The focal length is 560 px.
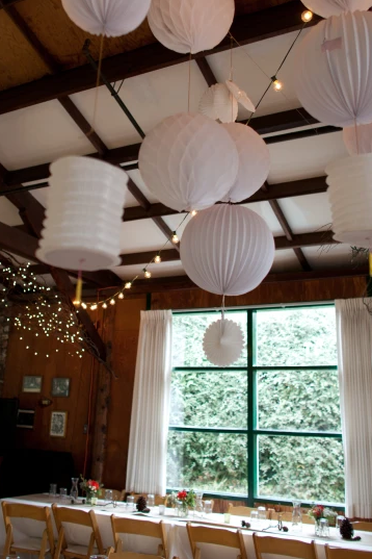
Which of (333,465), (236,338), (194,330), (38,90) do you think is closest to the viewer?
(236,338)

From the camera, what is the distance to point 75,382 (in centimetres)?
860

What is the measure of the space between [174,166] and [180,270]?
6149 mm

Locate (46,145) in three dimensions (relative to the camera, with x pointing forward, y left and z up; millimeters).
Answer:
(6100, 1566, 1500)

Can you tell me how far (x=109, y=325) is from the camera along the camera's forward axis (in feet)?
28.1

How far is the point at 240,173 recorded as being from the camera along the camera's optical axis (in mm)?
2568

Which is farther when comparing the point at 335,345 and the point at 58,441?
the point at 58,441

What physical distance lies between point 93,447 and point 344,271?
430 centimetres

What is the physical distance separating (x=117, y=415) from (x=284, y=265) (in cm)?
320

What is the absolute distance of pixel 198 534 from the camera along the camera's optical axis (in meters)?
4.81

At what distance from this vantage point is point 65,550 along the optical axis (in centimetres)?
544

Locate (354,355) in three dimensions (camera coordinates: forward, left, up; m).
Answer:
(6.71, -1.97, -0.88)

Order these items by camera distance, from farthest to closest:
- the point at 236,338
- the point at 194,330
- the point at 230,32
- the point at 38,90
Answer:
the point at 194,330 > the point at 38,90 > the point at 230,32 > the point at 236,338

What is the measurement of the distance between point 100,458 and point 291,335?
10.5ft

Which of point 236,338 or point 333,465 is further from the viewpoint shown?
point 333,465

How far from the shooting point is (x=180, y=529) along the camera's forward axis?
5273mm

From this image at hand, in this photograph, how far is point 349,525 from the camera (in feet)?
16.7

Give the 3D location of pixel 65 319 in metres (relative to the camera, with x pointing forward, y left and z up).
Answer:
(8.41, 1.80, -0.59)

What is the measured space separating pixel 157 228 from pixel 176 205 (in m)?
5.23

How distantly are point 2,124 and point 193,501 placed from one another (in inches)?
176

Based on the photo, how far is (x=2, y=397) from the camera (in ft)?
30.2

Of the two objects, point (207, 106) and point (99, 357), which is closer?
point (207, 106)

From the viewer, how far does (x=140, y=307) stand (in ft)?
27.5
